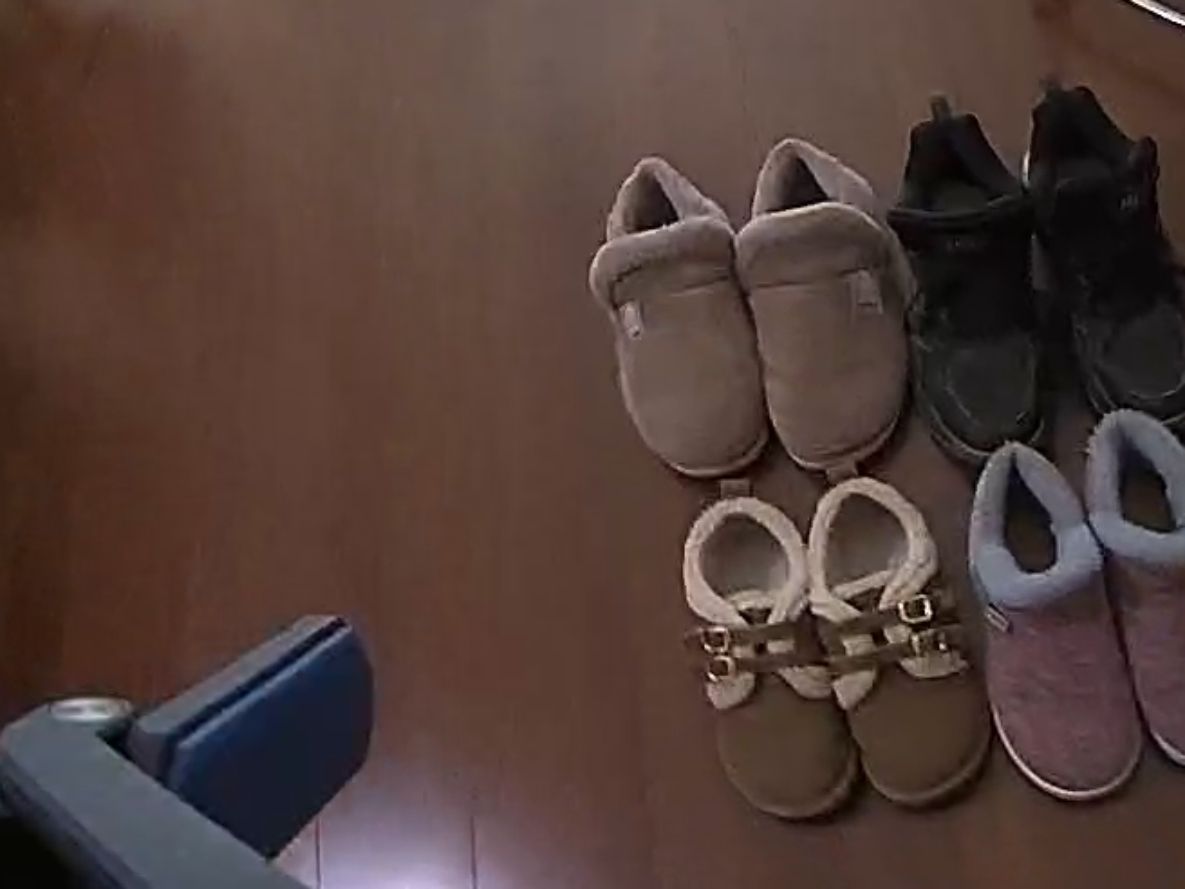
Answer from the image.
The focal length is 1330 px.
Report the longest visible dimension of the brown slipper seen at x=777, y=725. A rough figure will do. Roughly 0.24 m.
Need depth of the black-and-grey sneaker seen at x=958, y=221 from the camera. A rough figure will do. I'd say 0.93 m.
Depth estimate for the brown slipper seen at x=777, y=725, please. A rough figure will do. I'd say 0.88 m.
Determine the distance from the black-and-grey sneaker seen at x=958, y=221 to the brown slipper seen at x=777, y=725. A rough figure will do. Roughly 0.37 m in a straight line.
